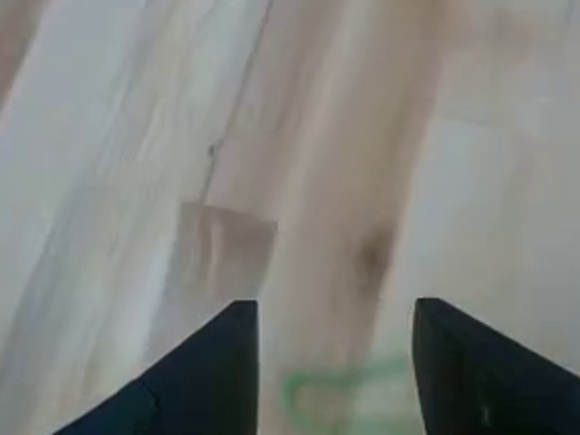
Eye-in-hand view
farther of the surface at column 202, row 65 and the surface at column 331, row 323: surface at column 202, row 65
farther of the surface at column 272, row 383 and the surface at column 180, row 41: surface at column 180, row 41
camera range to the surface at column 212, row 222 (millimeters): 253
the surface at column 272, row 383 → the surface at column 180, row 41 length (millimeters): 149
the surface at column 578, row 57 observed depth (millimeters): 261
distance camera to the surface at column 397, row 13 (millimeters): 275
